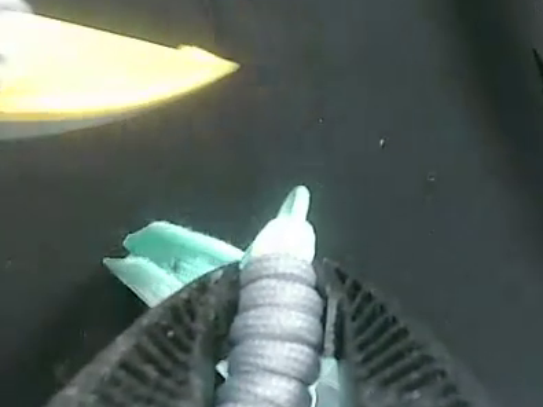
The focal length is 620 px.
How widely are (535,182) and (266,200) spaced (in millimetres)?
259

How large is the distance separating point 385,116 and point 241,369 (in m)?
0.37

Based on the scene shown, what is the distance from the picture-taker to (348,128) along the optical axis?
0.44 metres

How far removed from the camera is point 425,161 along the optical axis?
0.47 m

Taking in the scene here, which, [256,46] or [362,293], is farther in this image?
[256,46]

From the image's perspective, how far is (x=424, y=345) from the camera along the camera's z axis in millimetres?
99

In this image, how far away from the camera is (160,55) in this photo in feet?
0.51

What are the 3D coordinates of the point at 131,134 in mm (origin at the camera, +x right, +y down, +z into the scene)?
(-81, -40, 368)

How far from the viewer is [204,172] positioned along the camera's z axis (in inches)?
15.04

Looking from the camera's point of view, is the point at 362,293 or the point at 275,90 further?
the point at 275,90

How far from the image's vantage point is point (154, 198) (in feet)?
1.20

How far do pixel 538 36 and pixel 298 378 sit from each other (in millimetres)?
733

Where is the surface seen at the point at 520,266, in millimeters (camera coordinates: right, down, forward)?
(198, 50, 487)

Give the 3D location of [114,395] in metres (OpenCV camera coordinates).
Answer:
(-0.022, 0.026, 0.089)

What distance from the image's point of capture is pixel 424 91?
481 millimetres

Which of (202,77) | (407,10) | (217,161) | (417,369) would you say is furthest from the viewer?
(407,10)

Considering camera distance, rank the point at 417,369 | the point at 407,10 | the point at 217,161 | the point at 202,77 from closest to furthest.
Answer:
1. the point at 417,369
2. the point at 202,77
3. the point at 217,161
4. the point at 407,10

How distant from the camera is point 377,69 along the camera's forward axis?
1.521ft

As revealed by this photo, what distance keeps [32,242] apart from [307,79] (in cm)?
20.7

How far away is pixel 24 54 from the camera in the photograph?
0.13m

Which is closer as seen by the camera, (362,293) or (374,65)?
(362,293)

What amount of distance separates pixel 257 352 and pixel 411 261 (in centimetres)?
34.4
